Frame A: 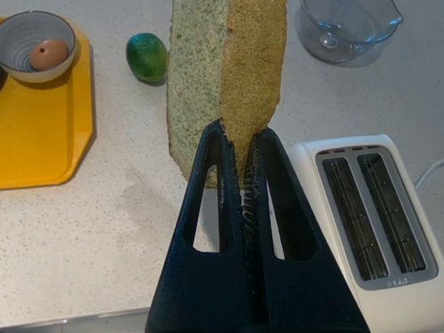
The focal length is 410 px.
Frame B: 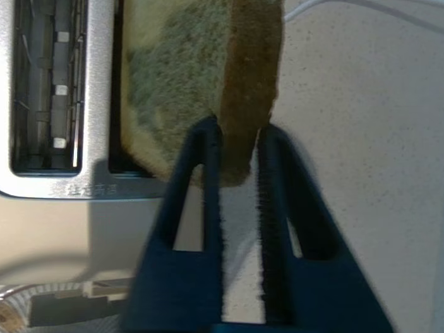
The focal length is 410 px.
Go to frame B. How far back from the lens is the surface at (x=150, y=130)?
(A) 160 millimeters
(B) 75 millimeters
A
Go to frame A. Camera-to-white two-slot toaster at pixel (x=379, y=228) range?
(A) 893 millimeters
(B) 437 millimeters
B
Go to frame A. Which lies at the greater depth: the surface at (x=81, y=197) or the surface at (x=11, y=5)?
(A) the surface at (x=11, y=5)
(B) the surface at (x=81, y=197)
A
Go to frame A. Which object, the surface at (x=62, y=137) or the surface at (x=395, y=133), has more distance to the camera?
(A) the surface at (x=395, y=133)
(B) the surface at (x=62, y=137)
A
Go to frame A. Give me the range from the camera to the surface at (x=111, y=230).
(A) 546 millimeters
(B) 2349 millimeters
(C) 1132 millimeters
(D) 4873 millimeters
A
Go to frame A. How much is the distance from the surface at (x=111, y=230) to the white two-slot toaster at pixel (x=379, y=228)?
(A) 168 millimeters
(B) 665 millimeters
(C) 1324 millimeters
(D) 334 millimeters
D
